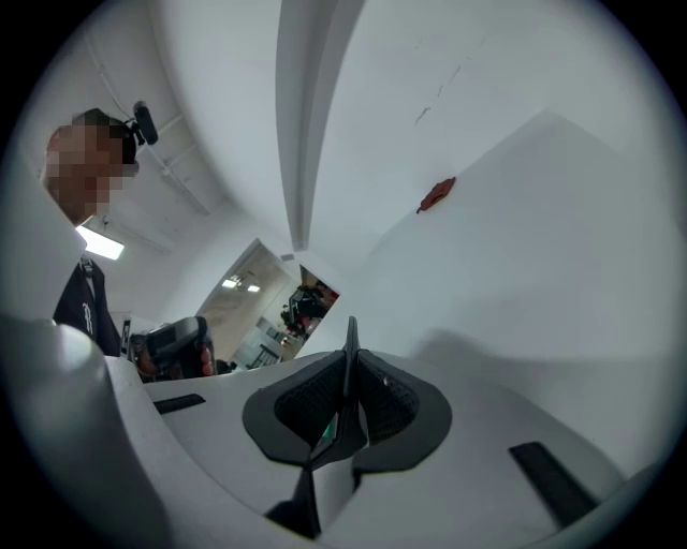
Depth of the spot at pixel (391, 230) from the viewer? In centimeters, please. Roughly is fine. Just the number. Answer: 84
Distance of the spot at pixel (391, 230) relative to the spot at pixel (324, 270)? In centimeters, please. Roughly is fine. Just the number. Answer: 140
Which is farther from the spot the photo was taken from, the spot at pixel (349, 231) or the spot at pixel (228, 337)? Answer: spot at pixel (228, 337)
